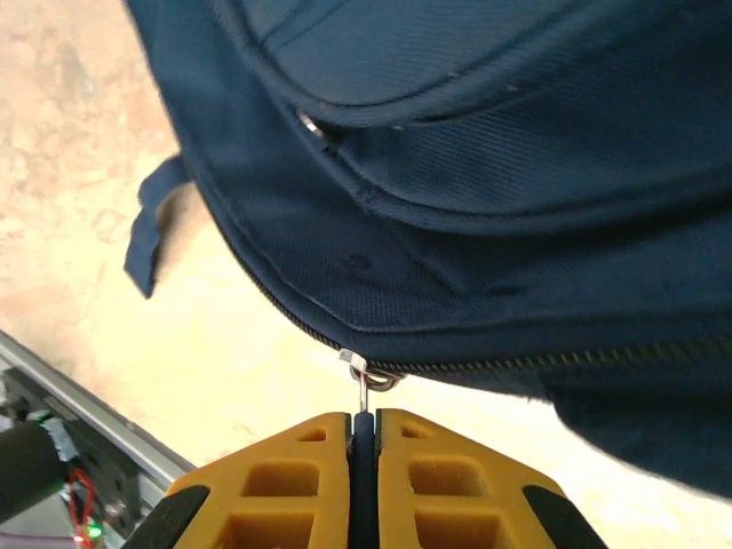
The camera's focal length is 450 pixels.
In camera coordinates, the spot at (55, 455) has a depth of 0.340 m.
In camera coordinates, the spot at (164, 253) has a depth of 0.239 m.
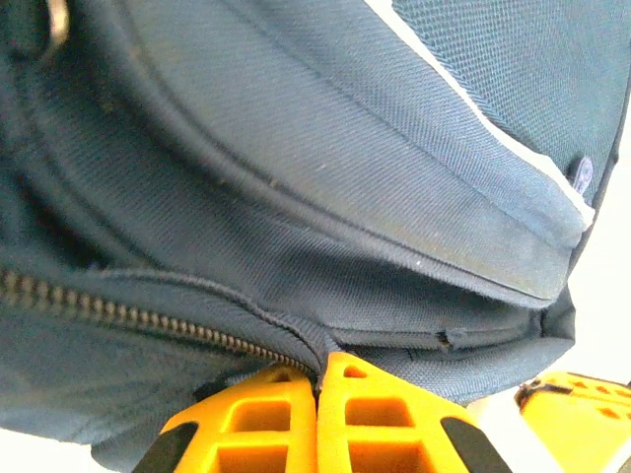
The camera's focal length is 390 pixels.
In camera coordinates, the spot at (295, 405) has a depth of 0.068 m.
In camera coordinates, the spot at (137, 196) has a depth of 0.073 m.
